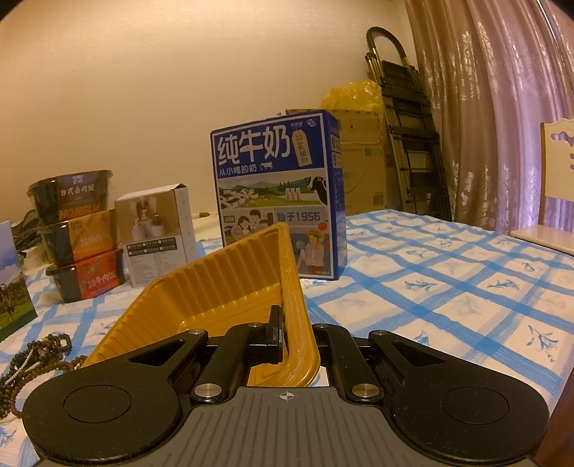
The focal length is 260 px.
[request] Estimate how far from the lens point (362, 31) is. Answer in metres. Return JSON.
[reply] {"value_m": 1.354}
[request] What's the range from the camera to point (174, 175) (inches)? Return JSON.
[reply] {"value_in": 47.4}
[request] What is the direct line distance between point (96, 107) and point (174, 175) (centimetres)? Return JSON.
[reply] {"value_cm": 59.0}
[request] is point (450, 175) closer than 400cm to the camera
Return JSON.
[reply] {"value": true}
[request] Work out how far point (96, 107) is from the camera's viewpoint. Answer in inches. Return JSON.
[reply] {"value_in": 37.8}
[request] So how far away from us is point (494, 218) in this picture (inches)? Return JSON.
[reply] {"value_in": 50.7}
